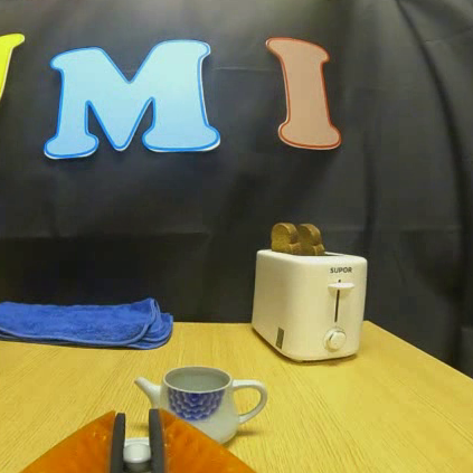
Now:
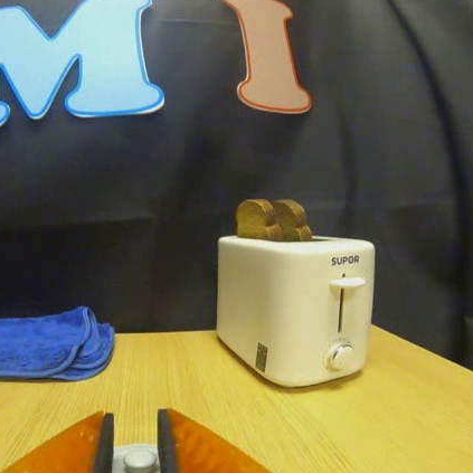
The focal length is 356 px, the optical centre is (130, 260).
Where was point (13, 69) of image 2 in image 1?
[100, 107]
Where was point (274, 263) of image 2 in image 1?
[293, 270]
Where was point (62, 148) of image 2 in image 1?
[139, 175]
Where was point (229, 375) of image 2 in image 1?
[256, 351]
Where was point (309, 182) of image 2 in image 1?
[335, 209]
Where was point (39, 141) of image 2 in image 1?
[122, 168]
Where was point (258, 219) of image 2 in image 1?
[285, 238]
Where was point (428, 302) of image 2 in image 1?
[430, 312]
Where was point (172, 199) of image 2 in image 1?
[224, 218]
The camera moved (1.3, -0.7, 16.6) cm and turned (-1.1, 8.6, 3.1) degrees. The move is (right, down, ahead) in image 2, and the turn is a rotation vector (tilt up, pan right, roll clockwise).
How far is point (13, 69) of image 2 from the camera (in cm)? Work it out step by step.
Same point in image 1: (100, 107)
Lens distortion: too large to triangulate
Estimated depth ≈ 50.6 cm
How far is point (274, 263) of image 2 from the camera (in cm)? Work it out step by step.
Same point in image 1: (293, 270)
Lens distortion: too large to triangulate
Estimated depth ≈ 33.4 cm
